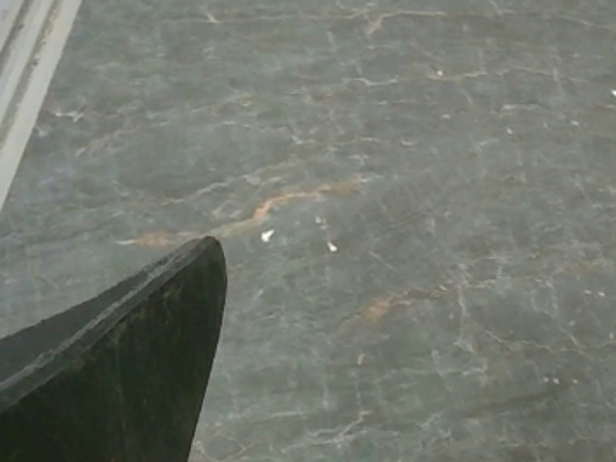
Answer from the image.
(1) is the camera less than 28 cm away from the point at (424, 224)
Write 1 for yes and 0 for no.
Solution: 0
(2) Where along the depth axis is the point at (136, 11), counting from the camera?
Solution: The depth is 65.5 cm.
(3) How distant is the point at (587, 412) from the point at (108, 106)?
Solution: Estimated: 42.2 cm.
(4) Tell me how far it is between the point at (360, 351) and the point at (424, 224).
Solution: Roughly 10.8 cm in a straight line.
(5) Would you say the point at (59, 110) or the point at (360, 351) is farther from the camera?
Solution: The point at (59, 110) is the more distant one.
